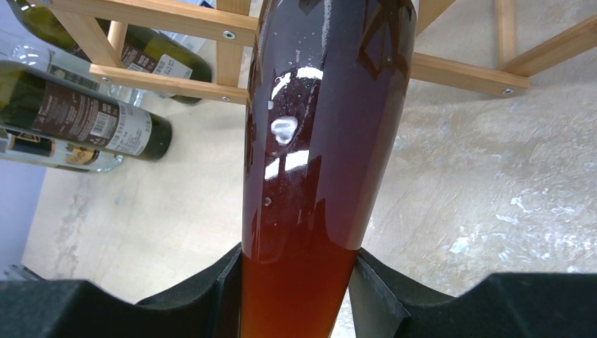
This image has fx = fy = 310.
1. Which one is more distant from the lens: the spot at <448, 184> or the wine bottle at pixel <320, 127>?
The spot at <448, 184>, by depth.
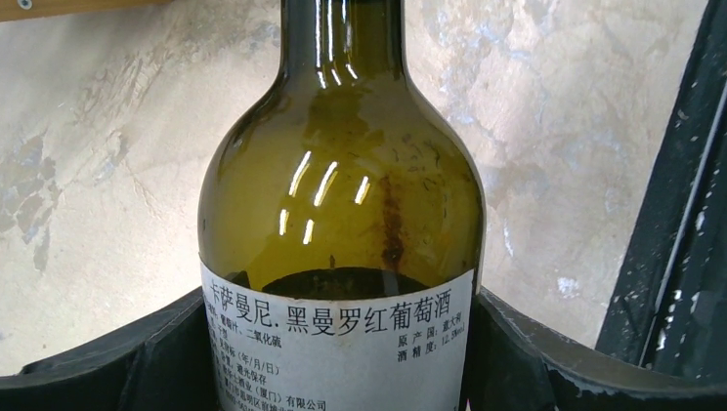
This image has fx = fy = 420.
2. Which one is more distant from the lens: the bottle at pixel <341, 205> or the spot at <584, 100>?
The spot at <584, 100>, by depth.
